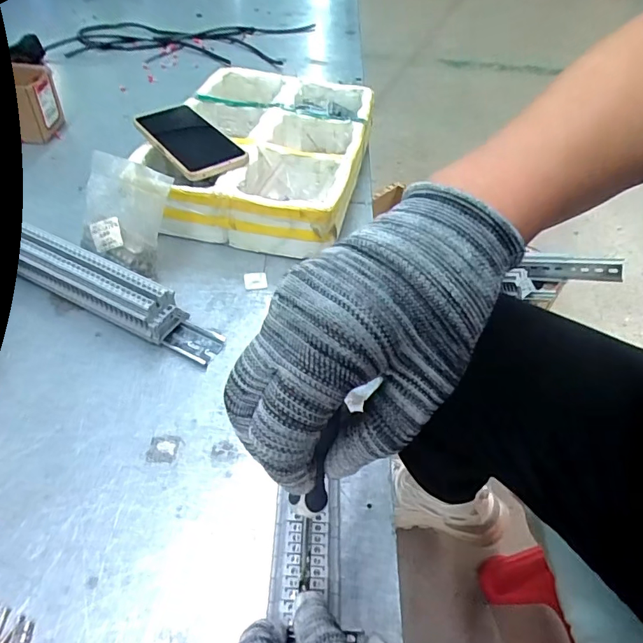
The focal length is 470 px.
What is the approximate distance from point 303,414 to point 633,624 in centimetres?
41.5

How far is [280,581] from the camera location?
0.279 meters

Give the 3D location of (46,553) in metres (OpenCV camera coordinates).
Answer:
(-0.191, 0.161, 0.324)

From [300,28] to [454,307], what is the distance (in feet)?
3.856

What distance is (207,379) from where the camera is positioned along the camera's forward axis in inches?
16.81

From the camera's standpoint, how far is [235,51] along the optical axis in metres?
0.975

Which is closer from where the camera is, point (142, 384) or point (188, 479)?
point (188, 479)

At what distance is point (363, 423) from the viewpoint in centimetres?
18.7

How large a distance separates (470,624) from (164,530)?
55.5 centimetres

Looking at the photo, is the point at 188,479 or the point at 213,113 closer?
the point at 188,479

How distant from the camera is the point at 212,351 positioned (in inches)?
17.63

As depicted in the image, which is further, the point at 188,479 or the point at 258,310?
the point at 258,310

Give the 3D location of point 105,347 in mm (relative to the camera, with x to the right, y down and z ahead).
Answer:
(-206, 25, 447)

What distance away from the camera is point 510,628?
681 millimetres

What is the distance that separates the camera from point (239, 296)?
19.64 inches

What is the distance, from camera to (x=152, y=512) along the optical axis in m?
0.346

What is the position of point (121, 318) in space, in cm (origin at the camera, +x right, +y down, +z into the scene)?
(-18.9, -0.3, 44.1)

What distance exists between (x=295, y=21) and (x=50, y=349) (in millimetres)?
1057

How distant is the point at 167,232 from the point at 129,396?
0.226 metres

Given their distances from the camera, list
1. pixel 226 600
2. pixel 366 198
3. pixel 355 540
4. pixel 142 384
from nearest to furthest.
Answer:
1. pixel 226 600
2. pixel 355 540
3. pixel 142 384
4. pixel 366 198

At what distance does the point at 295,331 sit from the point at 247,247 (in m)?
0.398

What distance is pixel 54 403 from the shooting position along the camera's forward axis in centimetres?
40.2

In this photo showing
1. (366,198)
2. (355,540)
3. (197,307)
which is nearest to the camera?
(355,540)
